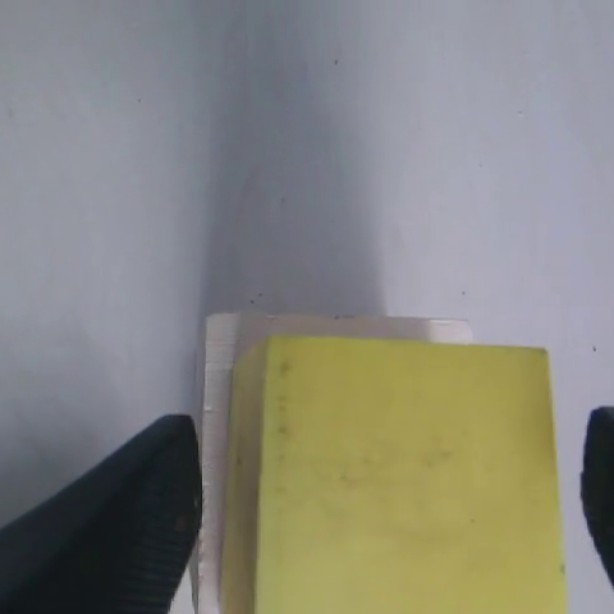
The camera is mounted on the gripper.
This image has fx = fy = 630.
How much should the claw move across and up or down to aim at the bright yellow cube at pixel (393, 475) in metres?
Answer:
Right: 0.000 m; down: 0.002 m
